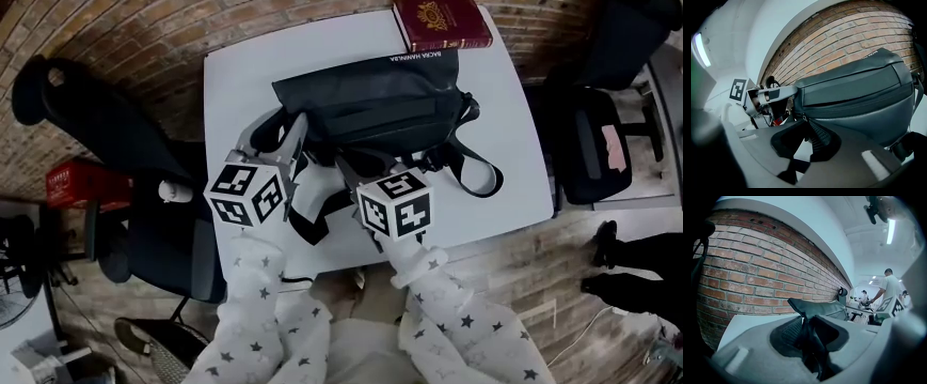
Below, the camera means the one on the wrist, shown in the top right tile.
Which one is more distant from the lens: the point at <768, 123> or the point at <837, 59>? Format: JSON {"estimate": "point at <837, 59>"}
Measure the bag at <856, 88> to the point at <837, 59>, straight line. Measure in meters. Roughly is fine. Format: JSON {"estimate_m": 0.36}
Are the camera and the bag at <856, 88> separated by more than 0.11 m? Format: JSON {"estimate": false}
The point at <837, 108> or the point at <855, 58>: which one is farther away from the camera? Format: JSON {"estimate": "point at <855, 58>"}
